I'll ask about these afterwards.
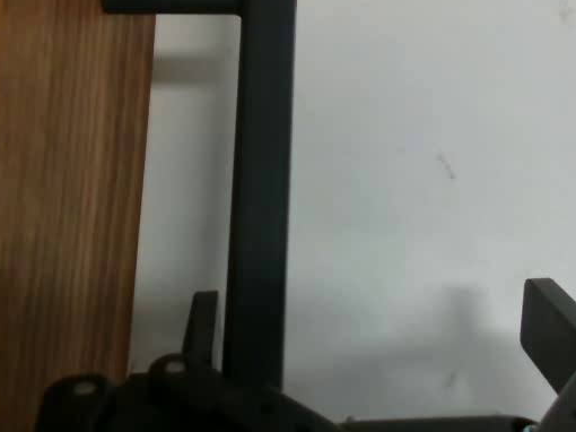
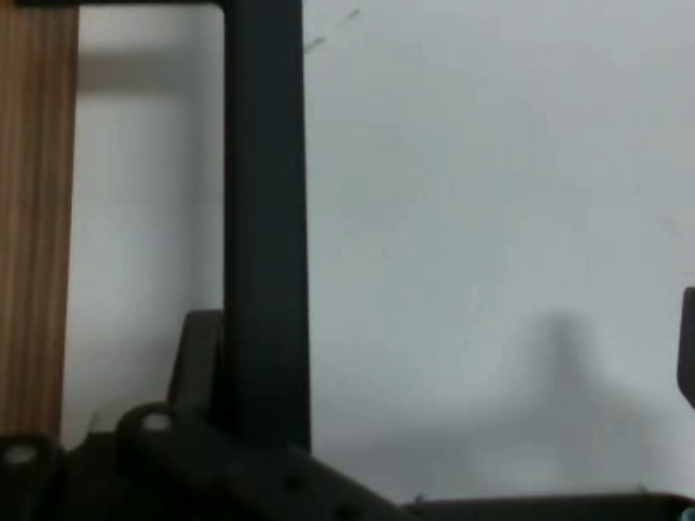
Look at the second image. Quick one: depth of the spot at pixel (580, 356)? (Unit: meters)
around 0.242 m
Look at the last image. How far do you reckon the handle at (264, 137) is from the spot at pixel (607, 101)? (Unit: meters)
around 0.118 m
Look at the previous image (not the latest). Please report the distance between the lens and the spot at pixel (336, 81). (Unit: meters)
around 0.248 m
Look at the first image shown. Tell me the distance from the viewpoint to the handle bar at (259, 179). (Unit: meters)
around 0.171 m
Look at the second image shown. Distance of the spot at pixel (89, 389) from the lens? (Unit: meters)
around 0.239 m
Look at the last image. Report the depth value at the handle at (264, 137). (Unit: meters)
around 0.169 m
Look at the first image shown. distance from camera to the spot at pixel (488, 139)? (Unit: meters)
around 0.238 m
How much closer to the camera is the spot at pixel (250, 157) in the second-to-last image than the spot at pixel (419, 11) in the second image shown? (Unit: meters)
0.088 m
